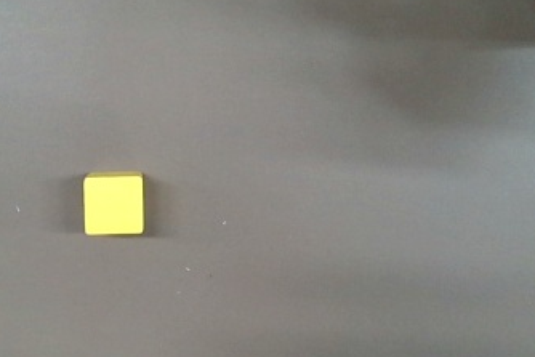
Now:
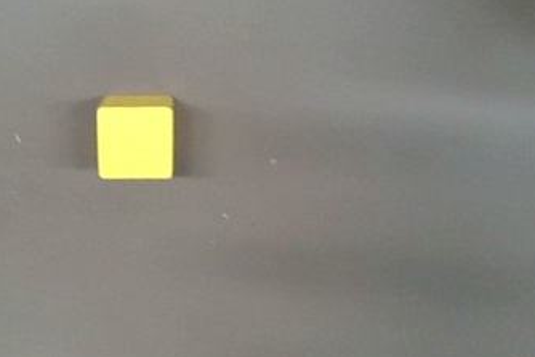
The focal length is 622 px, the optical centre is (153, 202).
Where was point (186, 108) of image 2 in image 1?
[153, 181]
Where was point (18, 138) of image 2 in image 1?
[18, 208]
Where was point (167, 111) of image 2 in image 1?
[138, 179]
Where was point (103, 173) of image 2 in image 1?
[88, 230]
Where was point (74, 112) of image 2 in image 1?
[63, 186]
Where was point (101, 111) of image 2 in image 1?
[87, 180]
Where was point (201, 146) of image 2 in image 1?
[166, 212]
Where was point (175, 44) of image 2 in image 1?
[143, 131]
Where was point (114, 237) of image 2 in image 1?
[96, 290]
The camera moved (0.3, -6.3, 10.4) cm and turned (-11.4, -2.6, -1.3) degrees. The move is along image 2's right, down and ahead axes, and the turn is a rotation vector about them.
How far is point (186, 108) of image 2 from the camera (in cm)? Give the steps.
Same point in image 1: (153, 181)
Lens distortion: small
With the camera's turn undone = (153, 181) rotated by (11.4, 2.6, 1.3) degrees = (184, 55)
Disparity in y = 55 - 108 = -53 px
Pixels from centre = 55 - 202 = -147 px
Depth = (focal length * move down - pixels from centre * move ahead) / disparity = (622 * (-6.3) - (-147) * 10.4) / (-53) = (-3918.6 - (-1528.8)) / (-53) = -2389.8 / (-53) = 45.1 cm
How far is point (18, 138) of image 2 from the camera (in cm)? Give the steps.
Same point in image 1: (18, 208)
Lens distortion: small
With the camera's turn undone = (18, 208) rotated by (11.4, 2.6, 1.3) degrees = (46, 81)
Disparity in y = 81 - 138 = -57 px
Pixels from centre = 81 - 202 = -121 px
Depth = (focal length * move down - pixels from centre * move ahead) / disparity = (622 * (-6.3) - (-121) * 10.4) / (-57) = (-3918.6 - (-1258.4)) / (-57) = -2660.2 / (-57) = 46.7 cm
